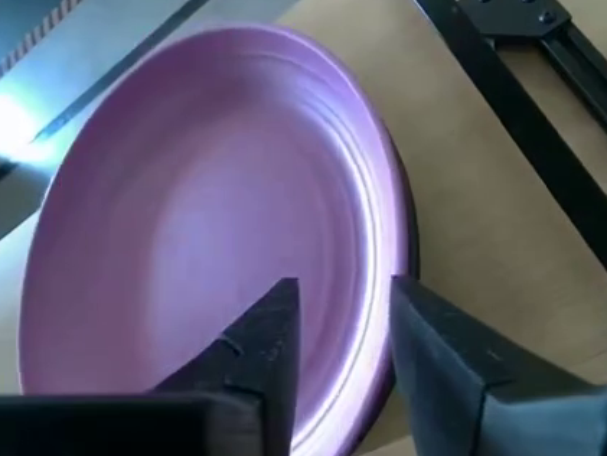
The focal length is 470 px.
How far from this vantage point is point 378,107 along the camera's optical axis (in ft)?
0.647

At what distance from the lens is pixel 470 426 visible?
0.066 metres

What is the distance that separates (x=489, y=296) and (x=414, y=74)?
0.309 ft

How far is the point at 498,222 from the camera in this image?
167 mm

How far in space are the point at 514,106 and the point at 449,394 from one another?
4.12 inches

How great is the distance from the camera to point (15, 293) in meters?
0.286

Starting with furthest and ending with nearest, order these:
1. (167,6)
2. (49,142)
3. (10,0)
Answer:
(10,0) > (49,142) > (167,6)

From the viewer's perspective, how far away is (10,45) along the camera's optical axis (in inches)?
90.00

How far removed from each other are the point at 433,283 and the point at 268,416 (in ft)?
0.411

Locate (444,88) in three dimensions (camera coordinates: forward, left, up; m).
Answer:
(0.185, -0.056, 0.055)

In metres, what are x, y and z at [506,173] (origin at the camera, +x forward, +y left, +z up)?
(0.168, -0.073, 0.020)

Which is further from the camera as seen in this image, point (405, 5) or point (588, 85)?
point (588, 85)

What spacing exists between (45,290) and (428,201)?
0.178m

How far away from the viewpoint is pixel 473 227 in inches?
6.72

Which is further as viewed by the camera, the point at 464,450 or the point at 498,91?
the point at 498,91

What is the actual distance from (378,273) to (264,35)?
0.334 feet

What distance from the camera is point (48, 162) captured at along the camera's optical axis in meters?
1.956

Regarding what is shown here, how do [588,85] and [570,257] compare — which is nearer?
[570,257]

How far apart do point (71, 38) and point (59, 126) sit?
42.7 cm

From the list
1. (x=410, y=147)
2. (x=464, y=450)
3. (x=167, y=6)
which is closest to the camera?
(x=464, y=450)

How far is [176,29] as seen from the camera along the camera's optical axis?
1.755m

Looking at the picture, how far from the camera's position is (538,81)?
31.4 centimetres

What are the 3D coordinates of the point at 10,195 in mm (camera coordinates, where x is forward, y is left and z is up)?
(2031, 1290, 144)
